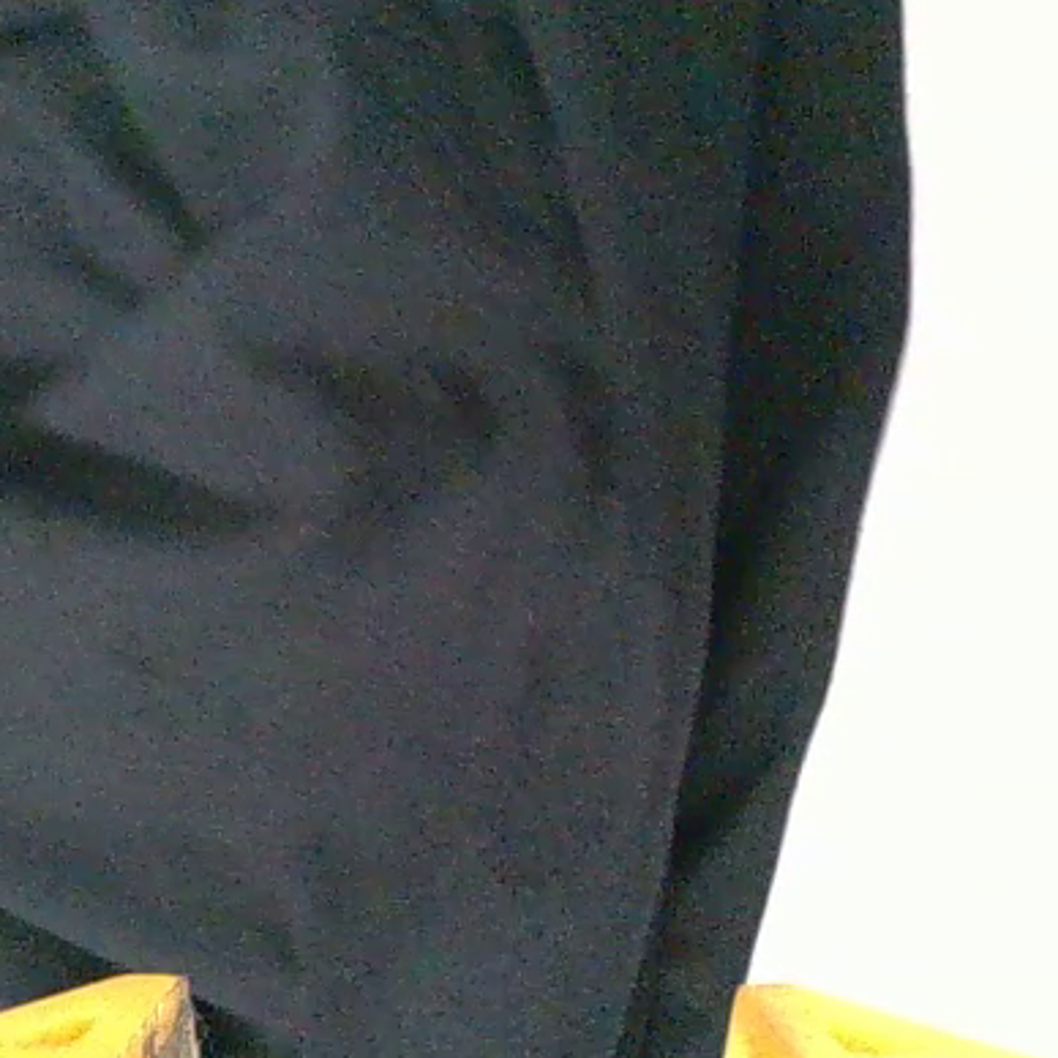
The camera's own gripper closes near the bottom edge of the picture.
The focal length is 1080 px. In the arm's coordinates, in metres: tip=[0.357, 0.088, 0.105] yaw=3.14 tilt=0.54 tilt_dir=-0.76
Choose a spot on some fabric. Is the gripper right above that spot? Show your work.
Fabric: pixel (224, 481)
Going straight down, the gripper lands at: (676, 800)
Offset right in the image ≈ -0.080 m
Offset up in the image ≈ 0.053 m
Image right, in the arm's axes = (cos(yaw), sin(yaw)) = (cos(3.14), sin(3.14)) = (-1.000, 0.002)
Image up, in the arm's axes = (-sin(yaw), cos(yaw)) = (-0.002, -1.000)
Move = offset right × image right + offset up × image up = -0.080 × (-1.000, 0.002) + 0.053 × (-0.002, -1.000) = (0.080, -0.053) m
Target = tip + move = (0.357, 0.088) + (0.080, -0.053) = (0.437, 0.035) m
Distance to move = √(0.080² + (-0.053)²) = 0.096 m
Lined up (within 0.02 m)? 0.096 ≥ 0.02, so no
